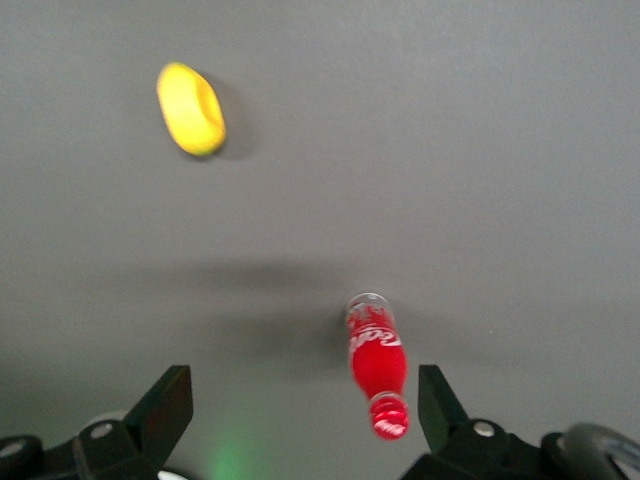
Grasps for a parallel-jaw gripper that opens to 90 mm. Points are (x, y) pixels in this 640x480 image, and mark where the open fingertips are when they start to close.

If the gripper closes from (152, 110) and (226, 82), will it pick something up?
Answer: Yes

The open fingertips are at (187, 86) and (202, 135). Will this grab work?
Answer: No

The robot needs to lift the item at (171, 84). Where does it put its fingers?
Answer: [[163, 119], [226, 102]]

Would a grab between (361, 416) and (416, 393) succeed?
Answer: Yes

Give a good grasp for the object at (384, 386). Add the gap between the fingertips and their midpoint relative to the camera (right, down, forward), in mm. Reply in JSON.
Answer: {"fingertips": [[355, 405], [410, 382]], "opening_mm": 45, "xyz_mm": [43, 115, 288]}

